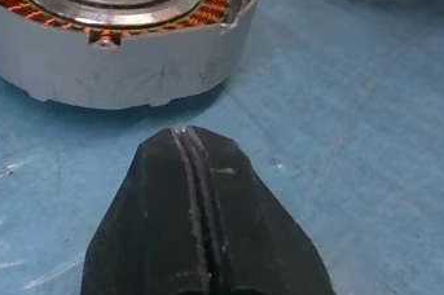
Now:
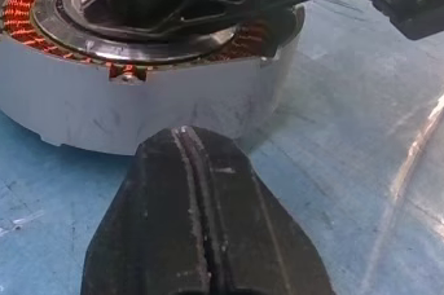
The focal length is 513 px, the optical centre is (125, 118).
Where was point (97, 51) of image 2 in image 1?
[76, 16]
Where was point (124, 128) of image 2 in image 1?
[103, 86]
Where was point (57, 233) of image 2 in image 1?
[45, 176]
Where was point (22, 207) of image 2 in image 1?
[14, 154]
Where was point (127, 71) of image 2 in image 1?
[104, 36]
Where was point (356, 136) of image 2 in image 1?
[306, 91]
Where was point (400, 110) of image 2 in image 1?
[347, 67]
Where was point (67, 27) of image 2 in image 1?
out of view
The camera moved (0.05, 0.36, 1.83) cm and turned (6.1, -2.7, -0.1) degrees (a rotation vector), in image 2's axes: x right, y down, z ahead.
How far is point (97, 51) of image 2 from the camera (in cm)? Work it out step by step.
Match in image 1: (76, 16)
Lens distortion: small
Without the rotation = (76, 16) rotated by (-6.1, 2.7, 0.1) degrees = (101, 72)
Shift in y = 72 - 51 = 21 px
Pixels from centre = 72 - 118 = -46 px
Depth = (focal length · move down - pixels from centre · move ahead) / shift = (513 · 0.36 - (-46) · 1.83) / 21 = (184.68 - (-84.18)) / 21 = 268.86 / 21 = 12.8 cm
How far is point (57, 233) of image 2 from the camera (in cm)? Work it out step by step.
Match in image 1: (45, 176)
Lens distortion: small
Without the rotation = (45, 176) rotated by (-6.1, 2.7, 0.1) degrees = (68, 232)
Shift in x = 68 - 57 = 11 px
Pixels from centre = 68 - 125 = -57 px
Depth = (focal length · move right - pixels from centre · move ahead) / shift = (513 · 0.05 - (-57) · 1.83) / 11 = (25.65 - (-104.31)) / 11 = 129.96 / 11 = 11.8 cm
